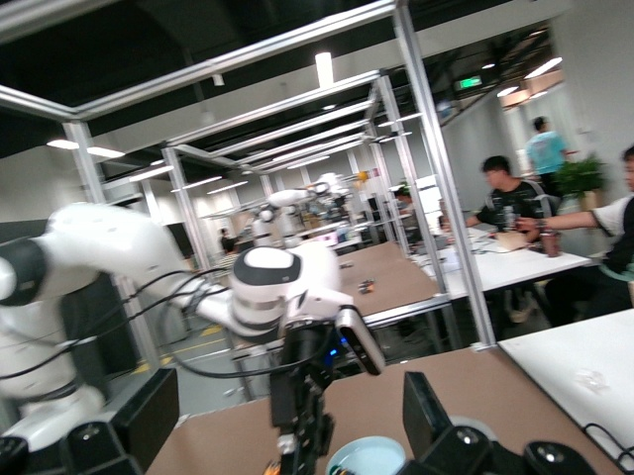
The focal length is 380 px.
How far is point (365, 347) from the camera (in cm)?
46.3
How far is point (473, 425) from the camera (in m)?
0.932
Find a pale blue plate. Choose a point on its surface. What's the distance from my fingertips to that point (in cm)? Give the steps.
Where the fingertips would meet: pixel (294, 378), depth ≈ 16.4 cm
Pale blue plate: pixel (369, 455), depth ≈ 91.3 cm
Forward = object depth − fingertip depth = 91.3 − 16.4 = 74.9 cm
Right of the fingertips ≈ 13.0 cm
Down from the fingertips ≈ 46.1 cm
Straight-line distance = √(forward² + right² + down²) = √(74.9² + 13.0² + 46.1²) = 88.9 cm
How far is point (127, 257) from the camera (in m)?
0.580
